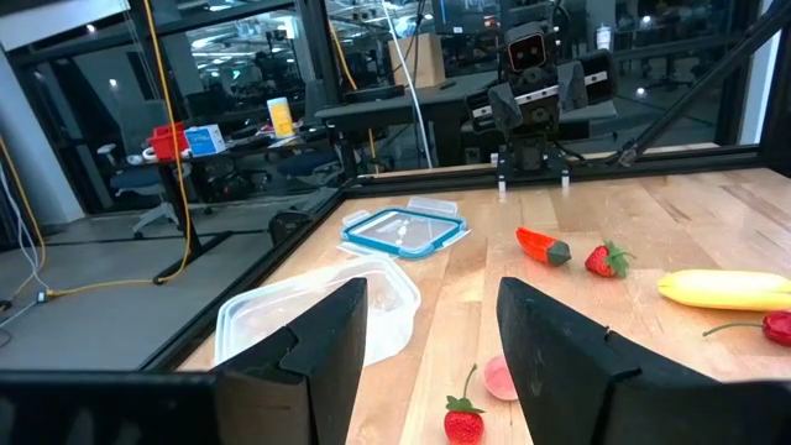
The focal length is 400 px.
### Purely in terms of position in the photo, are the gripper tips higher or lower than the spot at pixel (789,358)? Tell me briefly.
In the photo, the gripper tips appear higher than the spot at pixel (789,358).

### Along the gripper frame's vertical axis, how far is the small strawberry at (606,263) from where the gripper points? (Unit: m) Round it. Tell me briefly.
It's 0.12m down in the gripper's frame.

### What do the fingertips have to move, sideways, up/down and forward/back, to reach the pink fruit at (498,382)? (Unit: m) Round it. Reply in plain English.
0.06m to the right, 0.15m down and 0.14m forward in the gripper frame.

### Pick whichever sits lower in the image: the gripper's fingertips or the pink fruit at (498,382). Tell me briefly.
In the image, the pink fruit at (498,382) appears lower than the gripper's fingertips.

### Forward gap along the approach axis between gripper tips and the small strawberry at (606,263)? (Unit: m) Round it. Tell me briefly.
Estimated 0.28m.

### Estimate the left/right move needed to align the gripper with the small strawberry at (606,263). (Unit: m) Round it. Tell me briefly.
Close to 0.20m to the right.

